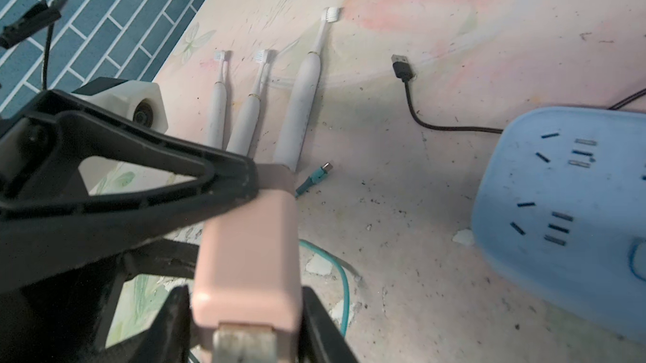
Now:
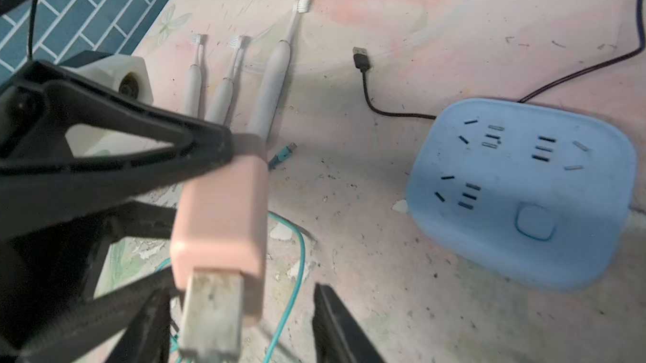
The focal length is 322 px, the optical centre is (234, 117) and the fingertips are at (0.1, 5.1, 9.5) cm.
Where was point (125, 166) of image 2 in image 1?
[142, 205]
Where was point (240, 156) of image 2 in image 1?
[266, 191]
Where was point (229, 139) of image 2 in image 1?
[254, 171]
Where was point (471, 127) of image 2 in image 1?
[551, 142]
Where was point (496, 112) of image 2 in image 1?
[583, 122]
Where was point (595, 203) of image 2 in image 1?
out of view
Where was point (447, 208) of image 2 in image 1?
[530, 243]
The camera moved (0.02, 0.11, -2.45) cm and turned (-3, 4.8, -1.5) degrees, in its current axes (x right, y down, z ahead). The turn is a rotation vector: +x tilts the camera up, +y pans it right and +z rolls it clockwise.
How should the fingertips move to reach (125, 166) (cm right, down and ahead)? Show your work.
Same point in image 1: (142, 205)
Lens distortion: small
Without the rotation = (142, 205) rotated by (3, -4.8, 1.5) degrees = (111, 187)
Disparity in y = 187 − 166 = 21 px
Pixels from centre = 187 − 117 = 70 px
Depth = (focal length × move down − pixels from centre × move ahead) / disparity = (322 × 0.11 − 70 × (-2.45)) / 21 = (35.42 − (-171.5)) / 21 = 206.92 / 21 = 9.9 cm
Right of the camera = (x − centre x) × depth / focal length = (125 − 234) × 9.9 / 322 = -3.4 cm
Down from the camera = (y − centre y) × depth / focal length = (166 − 117) × 9.9 / 322 = 1.5 cm
Offset = (right, down, depth) − fingertips = (-3.4, 1.5, 9.9) − (0.1, 5.1, 9.5) = (-3.5, -3.6, 0.4) cm
Between the fingers? no
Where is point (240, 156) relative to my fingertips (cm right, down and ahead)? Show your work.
Same point in image 1: (266, 191)
Lens distortion: small
Without the rotation = (266, 191) rotated by (3, -4.8, 1.5) degrees = (237, 174)
Disparity in y = 174 − 156 = 18 px
Pixels from centre = 174 − 117 = 57 px
Depth = (focal length × move down − pixels from centre × move ahead) / disparity = (322 × 0.11 − 57 × (-2.45)) / 18 = (35.42 − (-139.65)) / 18 = 175.07 / 18 = 9.7 cm
Right of the camera = (x − centre x) × depth / focal length = (240 − 234) × 9.7 / 322 = 0.2 cm
Down from the camera = (y − centre y) × depth / focal length = (156 − 117) × 9.7 / 322 = 1.2 cm
Offset = (right, down, depth) − fingertips = (0.2, 1.2, 9.7) − (0.1, 5.1, 9.5) = (0.1, -3.9, 0.2) cm
Between the fingers? no
